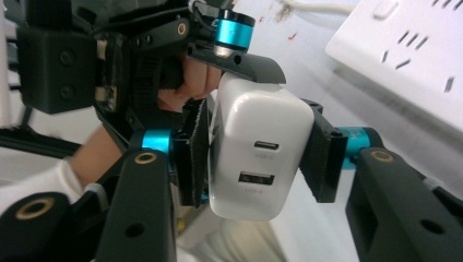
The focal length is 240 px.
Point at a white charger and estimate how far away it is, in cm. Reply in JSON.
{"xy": [262, 118], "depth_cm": 8.7}
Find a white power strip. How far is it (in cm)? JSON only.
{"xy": [395, 40], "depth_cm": 14.8}
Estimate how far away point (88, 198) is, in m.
0.067
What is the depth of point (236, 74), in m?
0.110
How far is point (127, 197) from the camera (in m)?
0.058
